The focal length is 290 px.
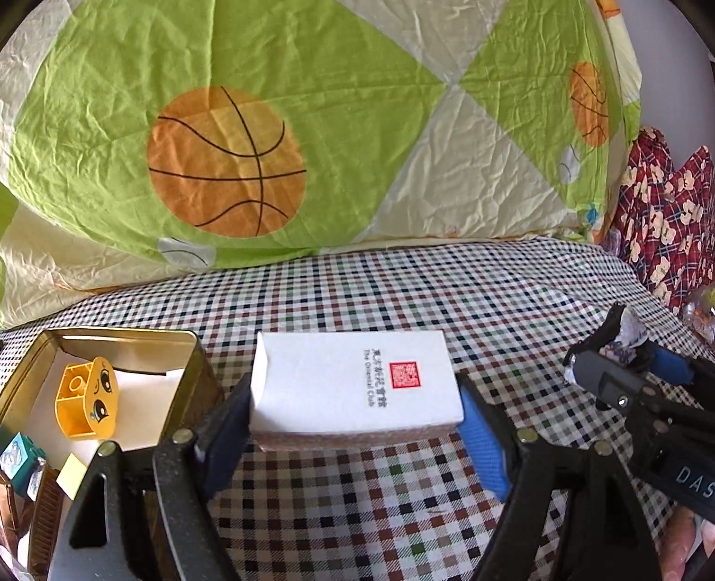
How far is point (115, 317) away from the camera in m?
0.244

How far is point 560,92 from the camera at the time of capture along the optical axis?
0.273m

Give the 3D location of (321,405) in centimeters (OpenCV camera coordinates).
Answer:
(-1.2, 3.9, 9.2)

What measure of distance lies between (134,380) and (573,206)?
0.623m

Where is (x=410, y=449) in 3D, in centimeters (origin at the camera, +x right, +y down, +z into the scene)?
(3.1, 9.3, 14.9)

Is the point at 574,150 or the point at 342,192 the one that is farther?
the point at 574,150

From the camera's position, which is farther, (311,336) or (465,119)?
(465,119)

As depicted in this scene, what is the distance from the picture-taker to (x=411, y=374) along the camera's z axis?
10.3 cm

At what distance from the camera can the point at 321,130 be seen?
0.797 ft

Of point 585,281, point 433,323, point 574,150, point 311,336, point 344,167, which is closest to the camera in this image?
point 311,336

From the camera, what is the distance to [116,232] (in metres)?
0.232

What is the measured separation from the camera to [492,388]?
18.2 cm

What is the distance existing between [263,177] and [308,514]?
0.268 m

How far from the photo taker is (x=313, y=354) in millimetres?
105

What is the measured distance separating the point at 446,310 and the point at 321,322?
0.378 feet

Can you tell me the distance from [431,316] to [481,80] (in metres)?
0.281

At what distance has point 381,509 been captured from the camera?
118 mm

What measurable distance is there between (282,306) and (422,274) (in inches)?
6.09

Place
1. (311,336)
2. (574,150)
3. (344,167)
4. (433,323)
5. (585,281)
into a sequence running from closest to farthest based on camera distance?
(311,336) → (433,323) → (344,167) → (585,281) → (574,150)

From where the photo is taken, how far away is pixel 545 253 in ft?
1.172

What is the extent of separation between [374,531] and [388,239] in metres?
0.297

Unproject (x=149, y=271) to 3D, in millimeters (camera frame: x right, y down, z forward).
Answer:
(-252, -25, 285)

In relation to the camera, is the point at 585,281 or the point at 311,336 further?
the point at 585,281
